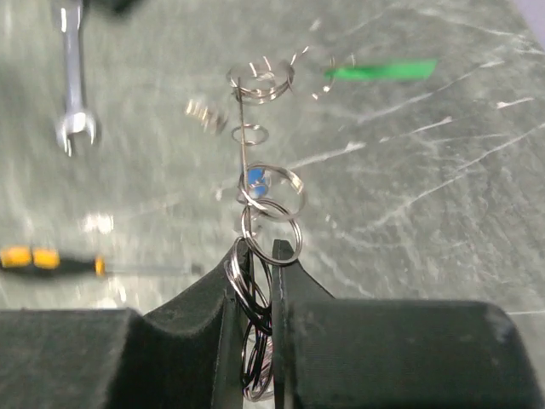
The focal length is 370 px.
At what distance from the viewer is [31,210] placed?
1.337ft

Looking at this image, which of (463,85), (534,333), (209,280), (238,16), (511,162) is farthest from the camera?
(238,16)

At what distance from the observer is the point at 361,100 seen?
44.5 cm

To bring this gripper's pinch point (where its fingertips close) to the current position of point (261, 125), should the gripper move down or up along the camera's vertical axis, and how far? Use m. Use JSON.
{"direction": "up", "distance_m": 0.111}

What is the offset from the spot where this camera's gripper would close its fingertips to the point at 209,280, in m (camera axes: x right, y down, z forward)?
(-0.013, 0.002, -0.050)

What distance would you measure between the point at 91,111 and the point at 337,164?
0.299 m

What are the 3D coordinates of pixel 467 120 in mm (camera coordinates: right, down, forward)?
(233, -101, 437)

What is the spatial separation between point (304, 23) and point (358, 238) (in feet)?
0.950

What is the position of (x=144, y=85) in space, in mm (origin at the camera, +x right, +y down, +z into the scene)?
(-157, -145, 453)

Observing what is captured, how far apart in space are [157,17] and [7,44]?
19.4 cm

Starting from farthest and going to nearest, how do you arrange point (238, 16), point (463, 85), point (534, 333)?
1. point (238, 16)
2. point (463, 85)
3. point (534, 333)

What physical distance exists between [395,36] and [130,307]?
45.3 centimetres

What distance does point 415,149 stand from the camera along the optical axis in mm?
426

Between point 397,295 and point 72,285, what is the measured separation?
1.098 feet

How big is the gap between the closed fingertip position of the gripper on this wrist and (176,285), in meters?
0.260

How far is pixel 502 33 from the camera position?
0.473 meters

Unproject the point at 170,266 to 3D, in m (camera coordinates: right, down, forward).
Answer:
(-0.106, 0.065, 0.388)

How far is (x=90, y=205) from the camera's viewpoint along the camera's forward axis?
0.408 metres

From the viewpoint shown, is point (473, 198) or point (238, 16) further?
point (238, 16)

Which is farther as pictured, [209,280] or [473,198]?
[473,198]

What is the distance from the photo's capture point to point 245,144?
0.427m

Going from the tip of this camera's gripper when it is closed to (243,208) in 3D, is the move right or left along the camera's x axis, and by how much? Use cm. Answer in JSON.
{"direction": "left", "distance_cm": 2.9}

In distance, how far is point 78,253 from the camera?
0.393 meters

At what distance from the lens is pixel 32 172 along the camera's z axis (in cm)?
42.1

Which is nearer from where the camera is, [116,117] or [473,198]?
[473,198]

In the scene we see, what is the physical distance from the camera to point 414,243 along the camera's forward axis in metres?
0.393

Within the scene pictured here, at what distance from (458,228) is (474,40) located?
0.257 m
